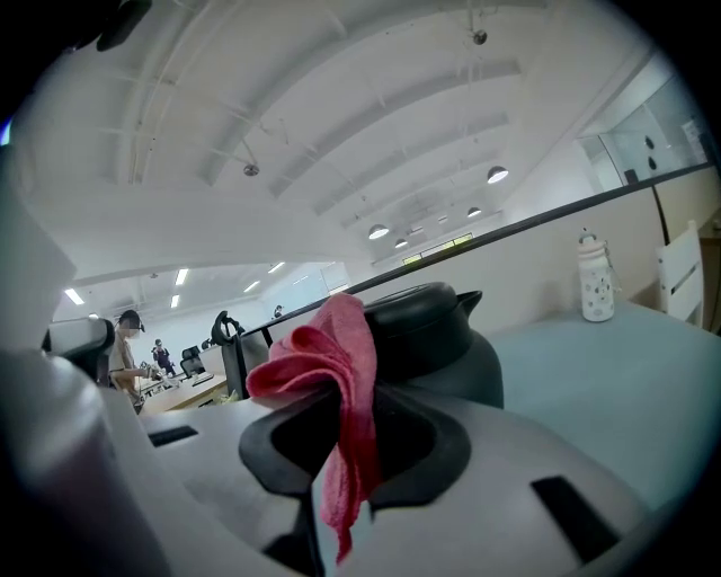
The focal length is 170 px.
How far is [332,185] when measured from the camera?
3.620 m

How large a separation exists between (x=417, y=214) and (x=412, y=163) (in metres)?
2.188

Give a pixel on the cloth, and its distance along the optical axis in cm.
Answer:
[357, 389], 8.8 cm

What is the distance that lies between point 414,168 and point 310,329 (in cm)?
489.0

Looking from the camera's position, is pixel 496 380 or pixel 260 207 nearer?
pixel 496 380

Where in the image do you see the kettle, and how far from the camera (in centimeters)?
(445,337), 9.9 centimeters

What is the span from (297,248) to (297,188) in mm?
1355

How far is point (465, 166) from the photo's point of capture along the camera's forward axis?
3.607 m

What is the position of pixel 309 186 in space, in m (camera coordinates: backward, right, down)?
(-3.364, -1.146, -2.410)

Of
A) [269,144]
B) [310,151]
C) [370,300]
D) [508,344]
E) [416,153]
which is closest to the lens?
[508,344]

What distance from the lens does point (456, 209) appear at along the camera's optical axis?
505.6 cm

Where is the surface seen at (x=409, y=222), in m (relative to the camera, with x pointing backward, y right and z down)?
(-5.676, 1.776, -2.535)

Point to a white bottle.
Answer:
(597, 277)

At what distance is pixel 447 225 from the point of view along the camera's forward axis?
17.943 ft

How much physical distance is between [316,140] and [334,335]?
140.37 inches

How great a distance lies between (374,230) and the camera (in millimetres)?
3850

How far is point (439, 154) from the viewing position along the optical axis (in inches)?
125.03

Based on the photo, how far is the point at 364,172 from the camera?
3528 millimetres

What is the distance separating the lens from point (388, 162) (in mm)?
3360

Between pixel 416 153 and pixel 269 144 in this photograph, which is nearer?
pixel 269 144
